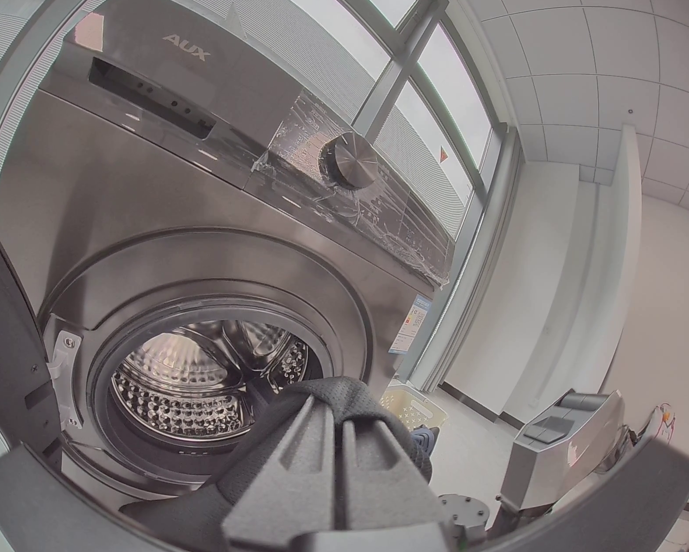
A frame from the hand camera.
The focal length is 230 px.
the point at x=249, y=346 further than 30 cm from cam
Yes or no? Yes.
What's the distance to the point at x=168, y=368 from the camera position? Estimated at 42.7 cm.
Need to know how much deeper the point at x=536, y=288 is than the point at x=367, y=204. Roughly 157.2 cm farther from the camera.
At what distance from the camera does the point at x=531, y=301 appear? Looks like 182.6 cm.
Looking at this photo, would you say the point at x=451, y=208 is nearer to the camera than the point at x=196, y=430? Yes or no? No.
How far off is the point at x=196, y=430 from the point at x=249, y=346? That's roughly 25.5 cm.
